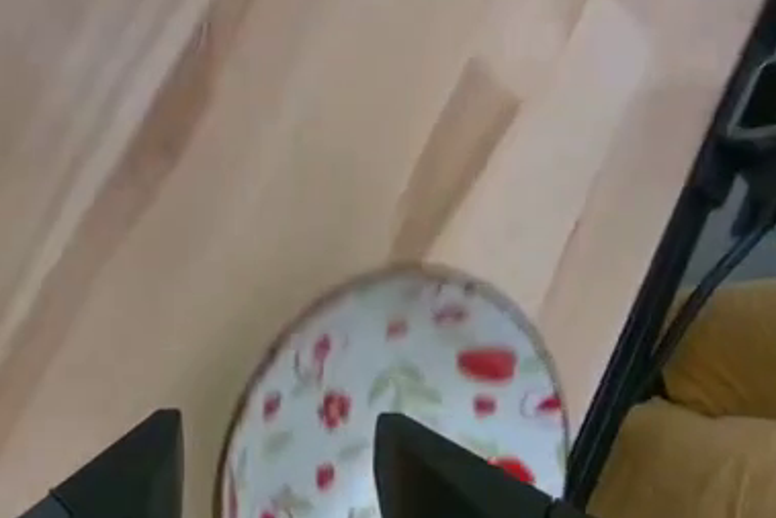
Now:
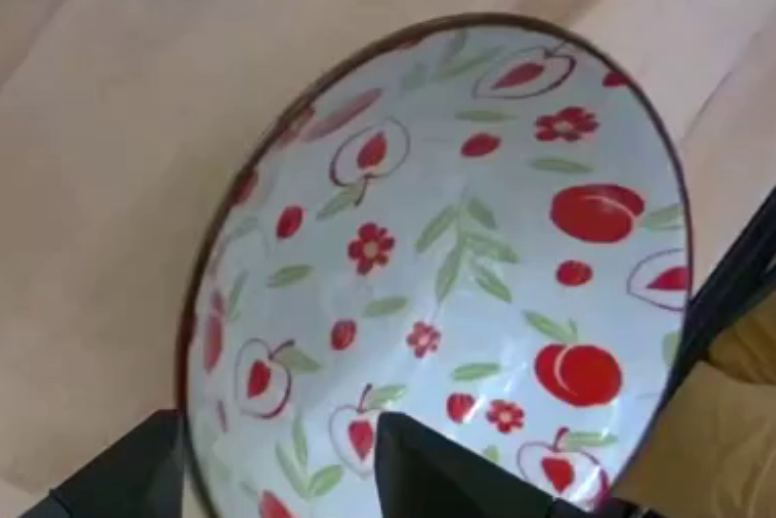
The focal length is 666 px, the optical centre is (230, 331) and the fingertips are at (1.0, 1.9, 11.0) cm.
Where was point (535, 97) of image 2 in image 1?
[425, 302]
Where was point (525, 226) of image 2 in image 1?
[442, 376]
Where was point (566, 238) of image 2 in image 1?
[472, 382]
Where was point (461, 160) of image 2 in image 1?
[387, 341]
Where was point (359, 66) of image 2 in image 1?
[307, 316]
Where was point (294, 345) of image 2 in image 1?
[290, 492]
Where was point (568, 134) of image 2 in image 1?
[453, 319]
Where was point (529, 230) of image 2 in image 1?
[445, 379]
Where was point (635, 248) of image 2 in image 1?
[520, 385]
